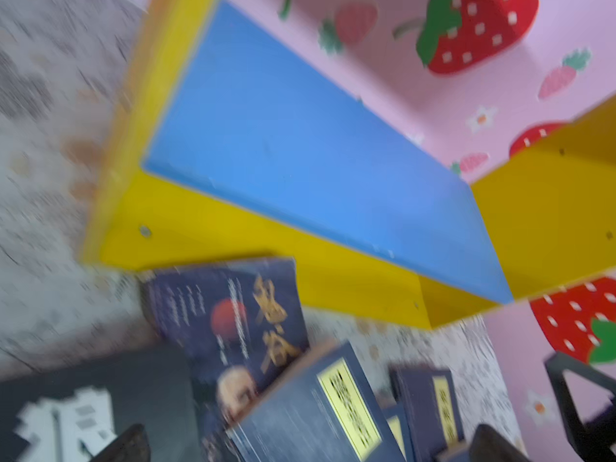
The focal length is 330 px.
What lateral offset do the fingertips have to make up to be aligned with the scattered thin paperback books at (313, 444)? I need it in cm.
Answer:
Right: 0.4 centimeters.
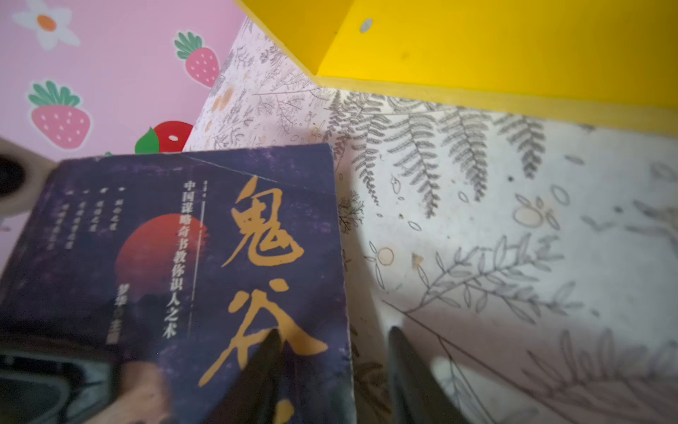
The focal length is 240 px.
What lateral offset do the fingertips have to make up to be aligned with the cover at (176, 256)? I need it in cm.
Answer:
Left: 7.0 centimeters.
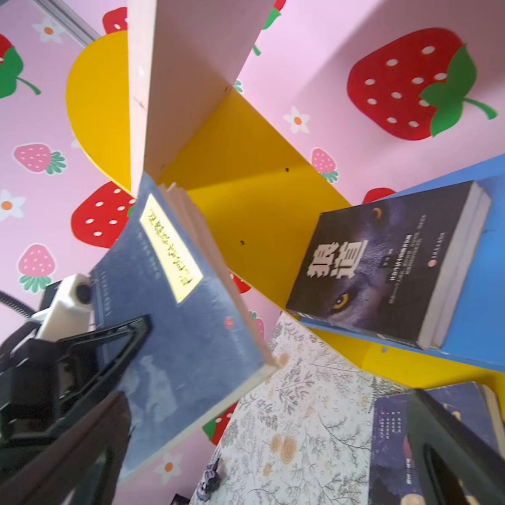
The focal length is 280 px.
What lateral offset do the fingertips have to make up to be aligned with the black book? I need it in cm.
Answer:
Right: 11.7 centimeters.
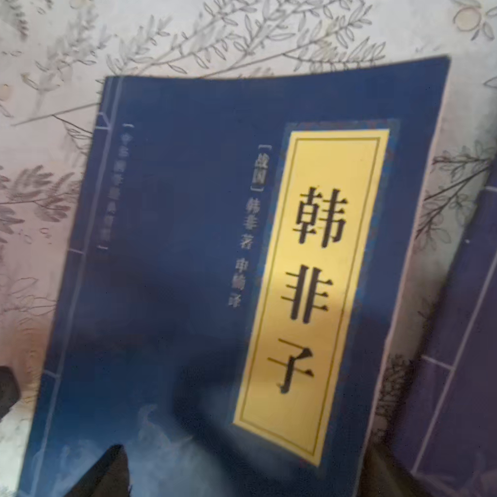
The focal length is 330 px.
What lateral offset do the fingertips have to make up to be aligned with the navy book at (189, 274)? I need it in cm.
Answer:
Left: 2.0 centimeters.
